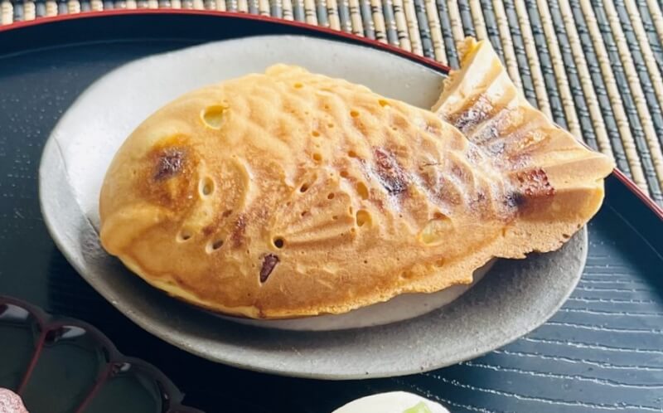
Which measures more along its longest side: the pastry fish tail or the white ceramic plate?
white ceramic plate
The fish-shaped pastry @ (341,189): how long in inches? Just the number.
5.8
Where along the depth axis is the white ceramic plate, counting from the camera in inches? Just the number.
14.5
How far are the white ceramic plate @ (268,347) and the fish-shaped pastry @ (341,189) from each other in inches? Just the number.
1.9
